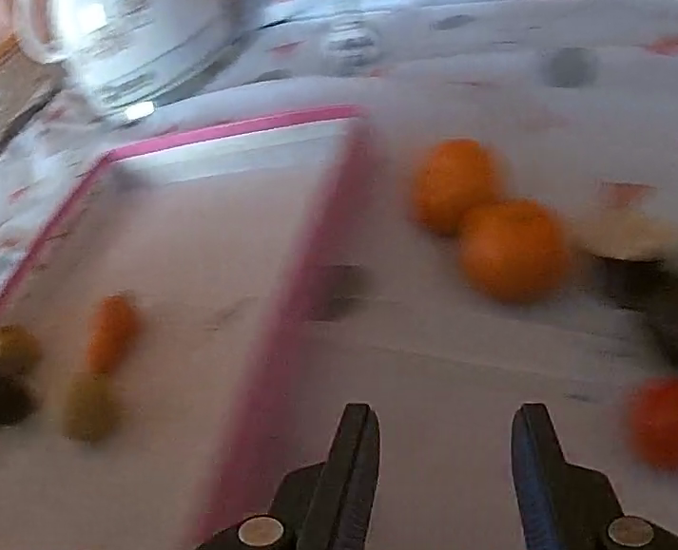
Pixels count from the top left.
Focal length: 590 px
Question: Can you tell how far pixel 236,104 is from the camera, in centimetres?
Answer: Approximately 37.6 cm.

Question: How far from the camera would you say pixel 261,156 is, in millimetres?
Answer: It's about 320 mm away.

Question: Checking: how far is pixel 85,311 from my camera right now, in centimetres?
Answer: That's 29.3 cm.

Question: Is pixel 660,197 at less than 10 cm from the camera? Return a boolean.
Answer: False

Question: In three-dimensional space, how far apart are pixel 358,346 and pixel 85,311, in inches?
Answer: My estimate is 6.4 in.

